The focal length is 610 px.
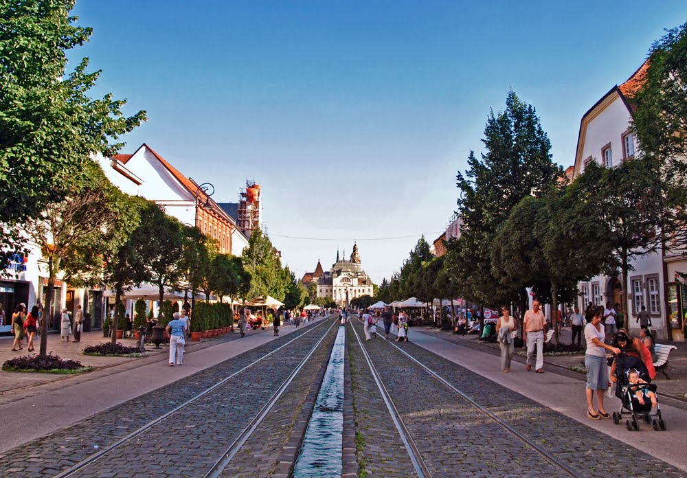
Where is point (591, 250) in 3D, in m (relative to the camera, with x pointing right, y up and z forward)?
(6.44, -0.29, 15.75)

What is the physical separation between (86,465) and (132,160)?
5701 centimetres

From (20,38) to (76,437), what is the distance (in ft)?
22.9

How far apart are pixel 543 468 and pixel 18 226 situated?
14.9 meters

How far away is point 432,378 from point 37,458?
10.2 m

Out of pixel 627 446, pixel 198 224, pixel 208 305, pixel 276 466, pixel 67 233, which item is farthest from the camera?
pixel 198 224

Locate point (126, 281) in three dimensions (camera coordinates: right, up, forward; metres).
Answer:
(-7.82, -1.52, 21.83)

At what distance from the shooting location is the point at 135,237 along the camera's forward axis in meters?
21.1

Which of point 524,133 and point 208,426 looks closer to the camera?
point 208,426

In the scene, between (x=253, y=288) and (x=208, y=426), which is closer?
(x=208, y=426)

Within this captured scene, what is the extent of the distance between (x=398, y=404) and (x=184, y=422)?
3.95 m

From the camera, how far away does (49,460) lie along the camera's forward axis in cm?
667

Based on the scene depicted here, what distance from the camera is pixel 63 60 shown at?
1291 cm

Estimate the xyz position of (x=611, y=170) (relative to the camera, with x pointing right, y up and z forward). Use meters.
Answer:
(6.89, 1.76, 15.63)

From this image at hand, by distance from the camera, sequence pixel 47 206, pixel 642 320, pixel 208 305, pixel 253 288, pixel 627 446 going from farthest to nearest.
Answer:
pixel 253 288 → pixel 208 305 → pixel 642 320 → pixel 47 206 → pixel 627 446

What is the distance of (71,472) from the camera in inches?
244

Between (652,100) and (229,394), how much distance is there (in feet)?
34.6

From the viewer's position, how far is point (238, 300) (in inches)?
2142

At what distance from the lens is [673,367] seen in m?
16.8

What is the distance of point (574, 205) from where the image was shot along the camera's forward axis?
653 inches

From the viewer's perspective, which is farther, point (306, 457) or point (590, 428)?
point (590, 428)

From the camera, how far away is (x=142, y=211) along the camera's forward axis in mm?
22391

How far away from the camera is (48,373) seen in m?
15.7
